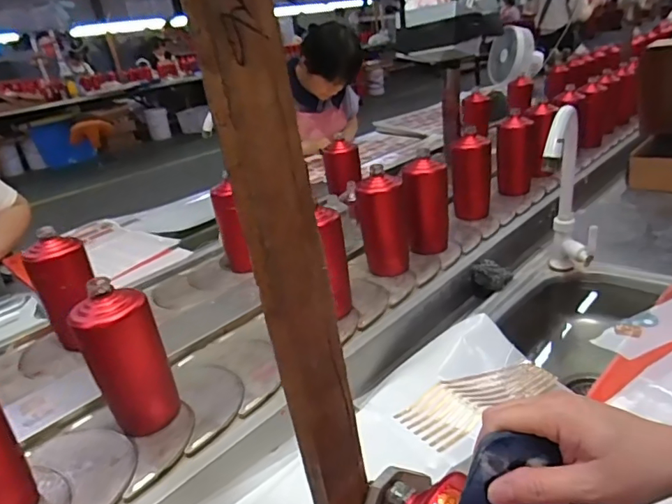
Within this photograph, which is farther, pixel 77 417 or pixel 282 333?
pixel 77 417

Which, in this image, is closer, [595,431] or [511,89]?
[595,431]

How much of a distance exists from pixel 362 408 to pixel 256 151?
0.467m

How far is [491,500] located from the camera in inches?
12.05

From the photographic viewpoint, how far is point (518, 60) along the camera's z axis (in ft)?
7.219

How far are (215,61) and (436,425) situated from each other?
484 millimetres

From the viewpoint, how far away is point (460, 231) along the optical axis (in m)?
1.035

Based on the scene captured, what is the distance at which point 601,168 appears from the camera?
4.341 ft

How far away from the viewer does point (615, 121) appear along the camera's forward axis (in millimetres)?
1586

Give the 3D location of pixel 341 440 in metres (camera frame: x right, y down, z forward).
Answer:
(0.004, 0.129, 0.342)

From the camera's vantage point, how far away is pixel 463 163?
1.084 m

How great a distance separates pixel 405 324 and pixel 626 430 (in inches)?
18.88

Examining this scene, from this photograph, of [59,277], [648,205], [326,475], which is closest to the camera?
[326,475]

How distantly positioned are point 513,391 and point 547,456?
0.337 m

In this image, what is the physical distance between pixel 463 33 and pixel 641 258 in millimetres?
584

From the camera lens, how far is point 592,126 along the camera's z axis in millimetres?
1529

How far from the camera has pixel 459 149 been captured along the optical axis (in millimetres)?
1054

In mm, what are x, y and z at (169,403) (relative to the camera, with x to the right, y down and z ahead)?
(-202, 186, 623)

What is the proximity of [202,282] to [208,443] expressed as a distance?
0.424 m

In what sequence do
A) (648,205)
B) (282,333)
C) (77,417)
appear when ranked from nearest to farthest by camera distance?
(282,333) → (77,417) → (648,205)

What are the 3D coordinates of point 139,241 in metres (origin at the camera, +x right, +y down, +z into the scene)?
(-0.469, -0.023, 1.240)

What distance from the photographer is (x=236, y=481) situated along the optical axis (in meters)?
0.574

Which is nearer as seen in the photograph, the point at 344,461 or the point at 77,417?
the point at 344,461
